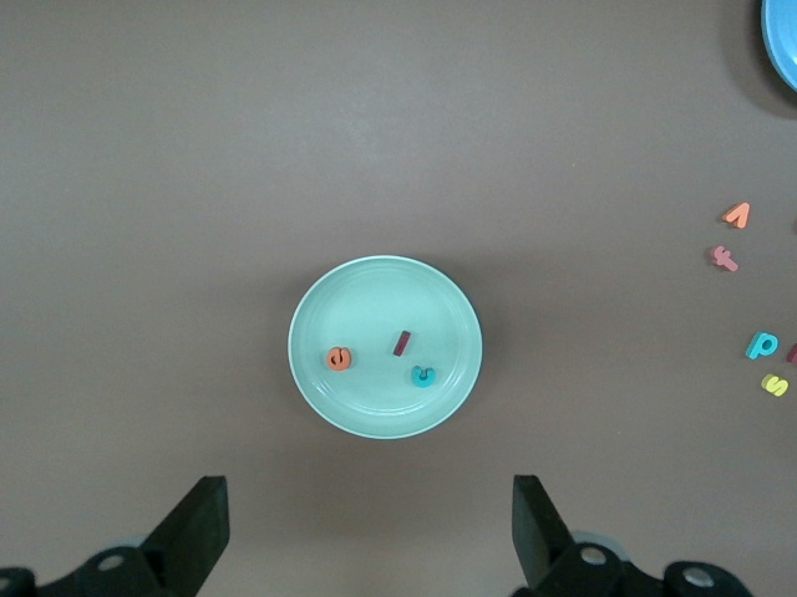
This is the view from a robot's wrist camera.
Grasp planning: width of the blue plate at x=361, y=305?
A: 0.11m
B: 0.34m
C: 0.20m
C
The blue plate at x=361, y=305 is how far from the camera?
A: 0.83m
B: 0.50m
B
